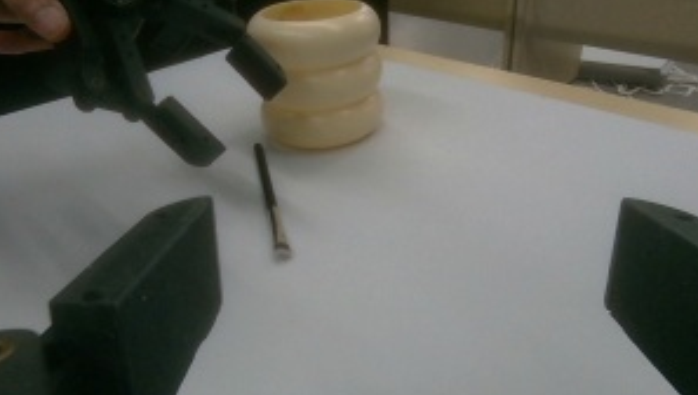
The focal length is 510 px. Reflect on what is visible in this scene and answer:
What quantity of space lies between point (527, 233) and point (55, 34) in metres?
0.266

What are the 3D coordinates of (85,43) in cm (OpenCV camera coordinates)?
(-12.3, -7.2, 24.0)

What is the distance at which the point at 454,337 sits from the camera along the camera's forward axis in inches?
9.35

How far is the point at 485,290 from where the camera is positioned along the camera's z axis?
26.1cm

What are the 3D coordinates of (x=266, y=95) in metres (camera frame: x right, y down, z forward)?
(-0.052, -0.065, 0.326)

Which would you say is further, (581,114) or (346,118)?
(581,114)

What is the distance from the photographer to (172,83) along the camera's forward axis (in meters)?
0.543

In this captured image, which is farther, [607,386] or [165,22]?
[165,22]

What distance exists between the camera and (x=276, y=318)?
0.256 metres

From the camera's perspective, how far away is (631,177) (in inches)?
13.31

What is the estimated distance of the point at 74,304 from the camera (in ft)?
0.204

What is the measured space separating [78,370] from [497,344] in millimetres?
201

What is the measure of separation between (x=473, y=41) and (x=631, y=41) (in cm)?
50.3

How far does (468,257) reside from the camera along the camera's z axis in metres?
0.284

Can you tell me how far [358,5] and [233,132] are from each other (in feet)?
0.479

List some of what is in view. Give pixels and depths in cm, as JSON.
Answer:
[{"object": "holder", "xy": [320, 69], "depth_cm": 35.9}, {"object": "brush", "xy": [271, 201], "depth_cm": 32.9}]

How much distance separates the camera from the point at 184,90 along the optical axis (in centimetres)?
52.3

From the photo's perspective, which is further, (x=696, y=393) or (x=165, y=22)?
(x=165, y=22)
